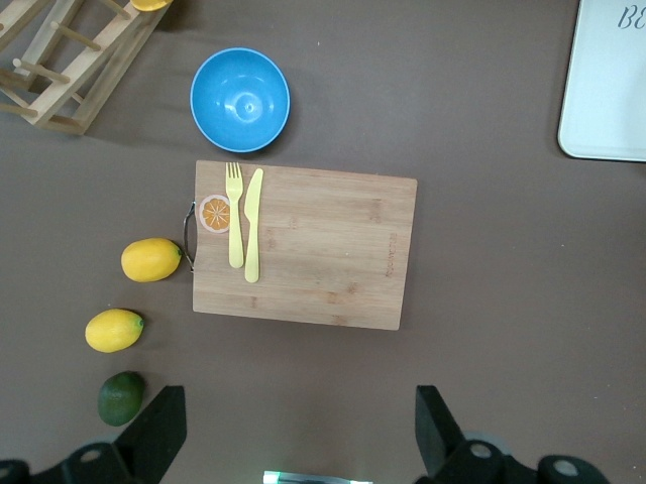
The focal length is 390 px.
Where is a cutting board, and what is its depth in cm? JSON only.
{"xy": [335, 227], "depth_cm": 59.0}
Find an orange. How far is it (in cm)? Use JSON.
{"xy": [214, 207], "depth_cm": 58.5}
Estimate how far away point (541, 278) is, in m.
0.61
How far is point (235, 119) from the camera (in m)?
0.57
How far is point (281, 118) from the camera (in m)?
0.54
